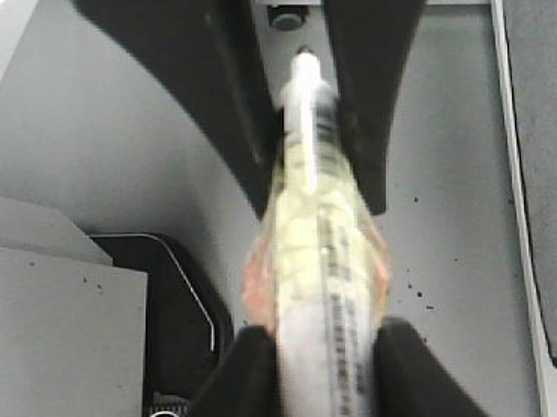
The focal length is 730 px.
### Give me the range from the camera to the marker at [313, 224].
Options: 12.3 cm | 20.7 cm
12.3 cm

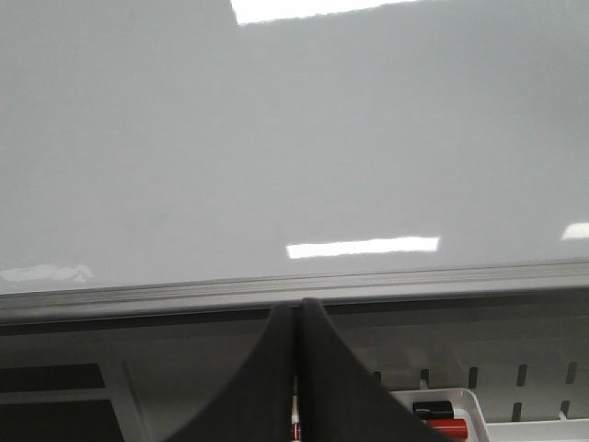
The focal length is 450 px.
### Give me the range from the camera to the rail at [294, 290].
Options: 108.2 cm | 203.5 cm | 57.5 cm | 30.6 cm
30.6 cm

